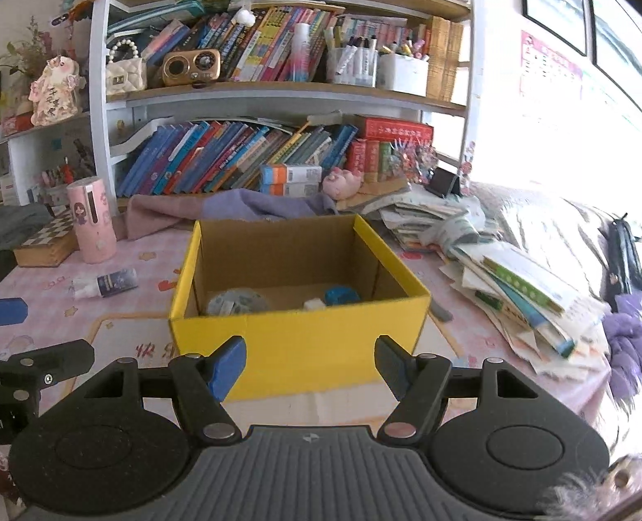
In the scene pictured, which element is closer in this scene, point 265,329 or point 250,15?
point 265,329

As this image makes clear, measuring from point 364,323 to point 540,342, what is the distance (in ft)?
1.026

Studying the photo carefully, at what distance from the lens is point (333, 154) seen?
30.52 inches

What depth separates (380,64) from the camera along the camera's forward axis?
609 millimetres

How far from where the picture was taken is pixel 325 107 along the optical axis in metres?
0.857

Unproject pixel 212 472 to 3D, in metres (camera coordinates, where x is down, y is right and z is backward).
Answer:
(0.036, -0.018, -0.040)

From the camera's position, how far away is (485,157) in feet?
3.480

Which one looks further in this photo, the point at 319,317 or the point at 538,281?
the point at 538,281

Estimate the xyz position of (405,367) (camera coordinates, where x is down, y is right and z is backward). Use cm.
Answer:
(3.7, 2.9, -9.8)

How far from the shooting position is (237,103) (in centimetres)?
82.0

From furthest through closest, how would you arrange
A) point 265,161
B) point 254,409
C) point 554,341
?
point 265,161, point 554,341, point 254,409

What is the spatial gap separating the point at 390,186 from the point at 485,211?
24.5 cm

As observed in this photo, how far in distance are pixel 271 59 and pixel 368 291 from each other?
600 millimetres

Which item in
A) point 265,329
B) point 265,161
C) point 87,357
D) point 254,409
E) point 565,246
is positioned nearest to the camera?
point 87,357

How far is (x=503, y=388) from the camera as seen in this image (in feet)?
0.238

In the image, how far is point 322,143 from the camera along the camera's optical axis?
0.757 metres

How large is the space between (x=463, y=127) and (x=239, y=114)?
0.645 metres

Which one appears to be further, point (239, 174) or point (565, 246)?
point (565, 246)

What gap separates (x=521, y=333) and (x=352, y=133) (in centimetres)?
61.0

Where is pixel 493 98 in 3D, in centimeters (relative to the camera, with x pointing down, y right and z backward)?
(-63.4, 67.8, -94.1)

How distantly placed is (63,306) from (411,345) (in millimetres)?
526

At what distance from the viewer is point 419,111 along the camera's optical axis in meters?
0.934

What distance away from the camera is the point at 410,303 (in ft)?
0.890
